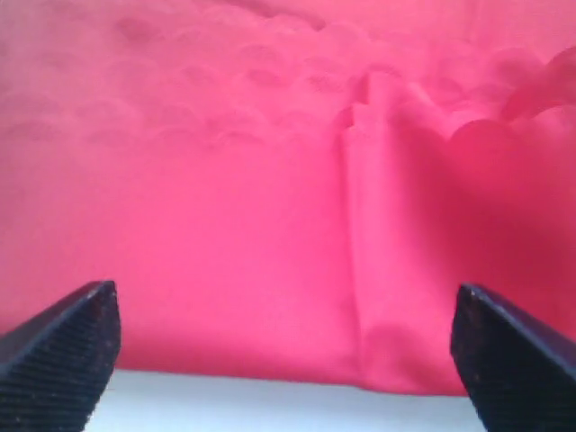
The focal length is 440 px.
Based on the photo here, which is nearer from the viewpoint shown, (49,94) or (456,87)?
(49,94)

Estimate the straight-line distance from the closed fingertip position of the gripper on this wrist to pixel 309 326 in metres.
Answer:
0.16

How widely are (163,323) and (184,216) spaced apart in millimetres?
64

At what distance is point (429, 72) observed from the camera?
28.9cm

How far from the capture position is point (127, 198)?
0.26m

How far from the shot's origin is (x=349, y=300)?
271mm

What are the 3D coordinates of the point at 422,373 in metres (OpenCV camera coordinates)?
(0.081, 0.105, 0.265)

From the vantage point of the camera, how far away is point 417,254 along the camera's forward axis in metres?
0.27

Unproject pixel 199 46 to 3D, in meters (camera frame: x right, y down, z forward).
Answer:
(-0.054, -0.092, 0.274)

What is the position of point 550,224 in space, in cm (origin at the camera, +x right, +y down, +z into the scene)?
(13.9, 1.5, 23.6)

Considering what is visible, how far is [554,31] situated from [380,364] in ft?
0.81

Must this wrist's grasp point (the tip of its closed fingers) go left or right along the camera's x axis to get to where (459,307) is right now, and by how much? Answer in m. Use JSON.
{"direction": "right", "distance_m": 0.044}

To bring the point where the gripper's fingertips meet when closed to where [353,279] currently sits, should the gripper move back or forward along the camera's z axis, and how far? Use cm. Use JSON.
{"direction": "forward", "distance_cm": 15.1}

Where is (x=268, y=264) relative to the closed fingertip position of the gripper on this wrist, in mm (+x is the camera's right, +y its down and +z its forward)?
(-13, 10, 154)

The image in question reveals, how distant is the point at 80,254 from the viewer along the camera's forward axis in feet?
0.85

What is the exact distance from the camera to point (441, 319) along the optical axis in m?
0.27

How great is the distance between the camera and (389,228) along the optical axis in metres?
0.27

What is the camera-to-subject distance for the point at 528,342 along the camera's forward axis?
0.288 feet

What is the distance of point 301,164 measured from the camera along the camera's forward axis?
279 mm

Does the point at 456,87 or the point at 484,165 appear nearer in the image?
the point at 484,165

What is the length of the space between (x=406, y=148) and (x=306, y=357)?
14.3 cm

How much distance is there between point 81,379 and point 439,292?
0.22m

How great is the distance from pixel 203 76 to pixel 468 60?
0.563ft

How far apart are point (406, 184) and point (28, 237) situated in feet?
0.74
